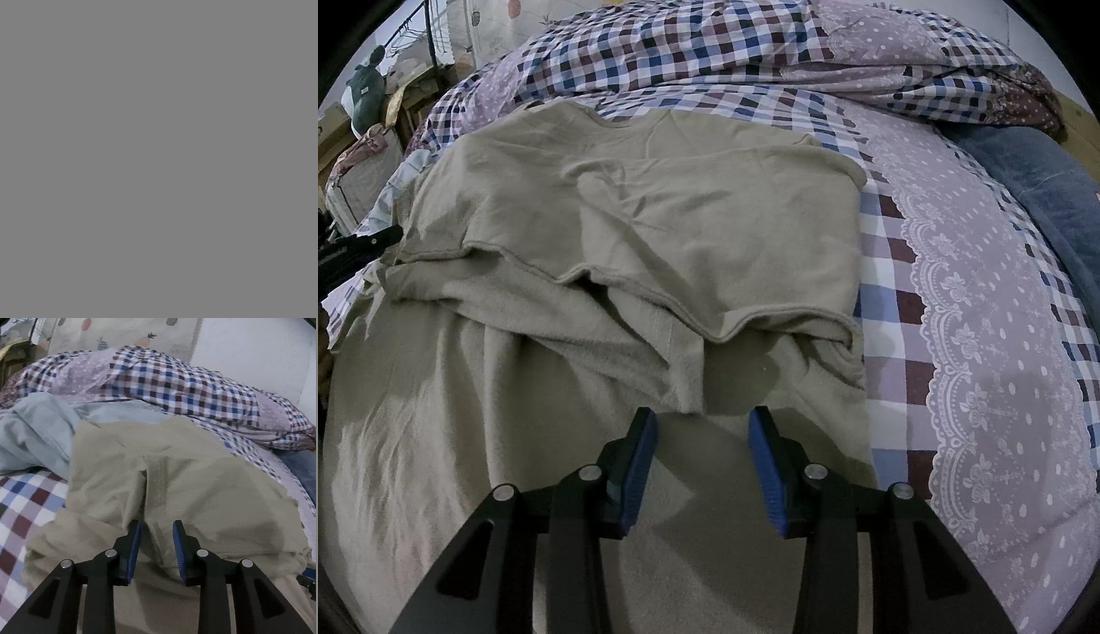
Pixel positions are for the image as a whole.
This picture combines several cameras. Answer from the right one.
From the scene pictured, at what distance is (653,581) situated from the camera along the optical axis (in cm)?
8.3

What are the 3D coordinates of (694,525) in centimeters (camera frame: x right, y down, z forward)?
(-0.3, 6.9, 9.6)

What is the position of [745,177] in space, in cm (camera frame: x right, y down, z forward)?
(2.9, -11.3, 19.0)

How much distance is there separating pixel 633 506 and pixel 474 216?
7.30 inches

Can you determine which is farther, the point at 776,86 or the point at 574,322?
the point at 776,86

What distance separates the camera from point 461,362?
126mm

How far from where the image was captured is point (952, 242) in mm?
171

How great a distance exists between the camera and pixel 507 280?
13.4 cm

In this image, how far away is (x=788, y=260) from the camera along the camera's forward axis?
0.499ft

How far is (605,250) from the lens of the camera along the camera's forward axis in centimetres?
14.5

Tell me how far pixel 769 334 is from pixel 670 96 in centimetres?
41.3

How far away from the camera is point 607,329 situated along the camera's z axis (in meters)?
0.126

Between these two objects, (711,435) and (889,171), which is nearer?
(711,435)

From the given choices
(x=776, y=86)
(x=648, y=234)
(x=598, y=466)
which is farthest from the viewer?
(x=776, y=86)

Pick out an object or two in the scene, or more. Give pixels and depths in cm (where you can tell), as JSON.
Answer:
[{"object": "dark blue pillow", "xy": [1042, 176]}, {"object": "beige garment", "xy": [684, 196], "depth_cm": 18.2}]

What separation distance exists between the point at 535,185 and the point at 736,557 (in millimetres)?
239

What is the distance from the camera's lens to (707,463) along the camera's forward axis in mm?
109
